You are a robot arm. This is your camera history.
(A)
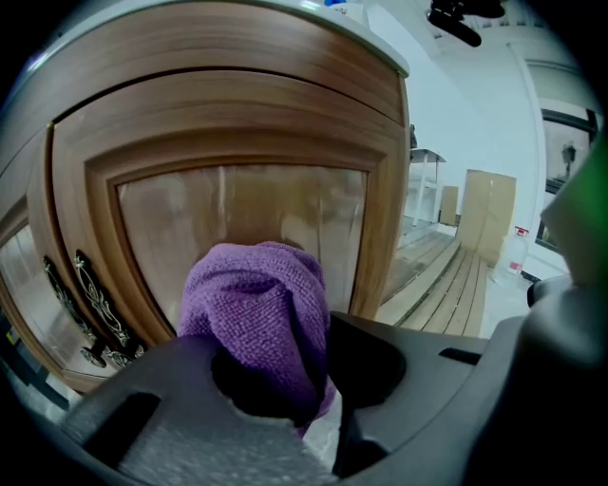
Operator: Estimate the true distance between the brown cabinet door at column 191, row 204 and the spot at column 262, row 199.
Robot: 3.9 centimetres
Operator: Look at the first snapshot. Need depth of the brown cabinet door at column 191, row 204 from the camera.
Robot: 6.3 centimetres
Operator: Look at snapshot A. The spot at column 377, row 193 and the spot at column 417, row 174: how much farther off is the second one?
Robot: 128.2 centimetres
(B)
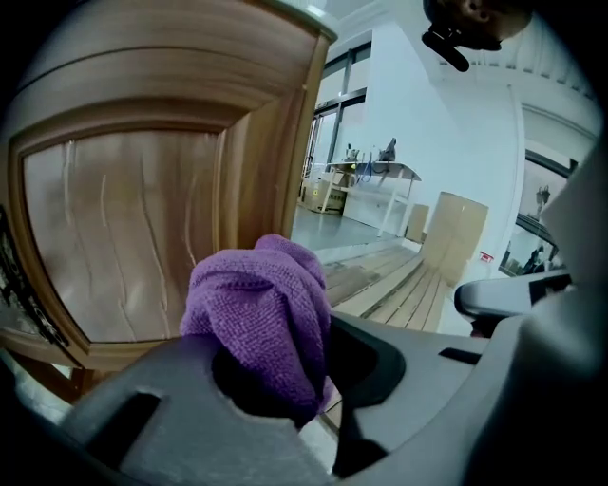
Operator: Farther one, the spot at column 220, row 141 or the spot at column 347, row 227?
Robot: the spot at column 347, row 227
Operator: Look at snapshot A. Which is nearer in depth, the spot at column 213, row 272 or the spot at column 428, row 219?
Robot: the spot at column 213, row 272
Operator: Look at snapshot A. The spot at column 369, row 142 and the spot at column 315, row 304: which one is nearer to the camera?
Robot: the spot at column 315, row 304
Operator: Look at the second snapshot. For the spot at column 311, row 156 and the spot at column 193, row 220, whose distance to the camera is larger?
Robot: the spot at column 311, row 156
